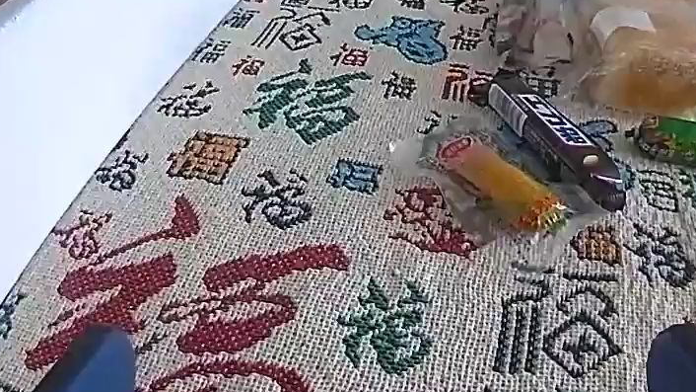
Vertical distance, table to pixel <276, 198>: 0.00m.
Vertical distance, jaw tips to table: 0.08m.
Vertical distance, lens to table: 0.20m.
